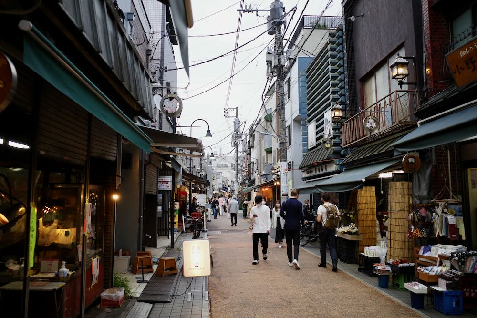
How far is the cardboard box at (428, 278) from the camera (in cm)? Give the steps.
Edges: (418, 276), (438, 279)
Actual size: about 36.2 cm
Size in the image = sqrt((438 - 418)^2 + (279 - 276)^2) = 20 px
Focal length: about 350 px
Distance from the camera = focal length * actual size / size in the image = 350 * 36.2 / 20 = 633.5 cm
